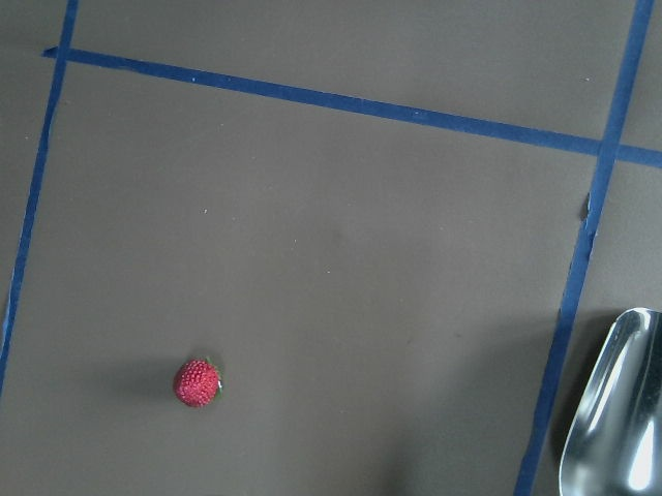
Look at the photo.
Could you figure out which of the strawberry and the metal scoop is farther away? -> The strawberry is the farther one.
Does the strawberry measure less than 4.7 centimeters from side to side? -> Yes
